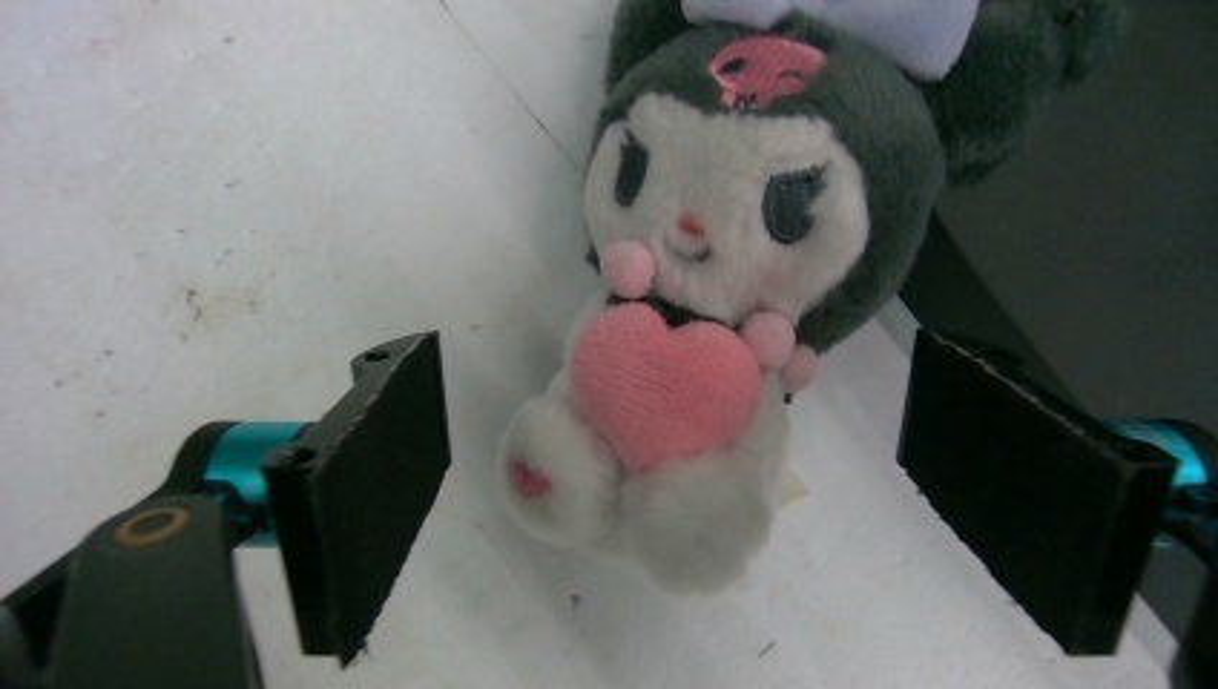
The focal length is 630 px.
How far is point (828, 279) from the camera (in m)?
0.099
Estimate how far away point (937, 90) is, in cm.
10.6
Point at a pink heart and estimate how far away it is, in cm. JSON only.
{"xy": [665, 380], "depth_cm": 9.2}
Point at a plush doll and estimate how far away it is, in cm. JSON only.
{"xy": [800, 110], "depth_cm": 9.4}
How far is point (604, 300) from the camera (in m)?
0.106
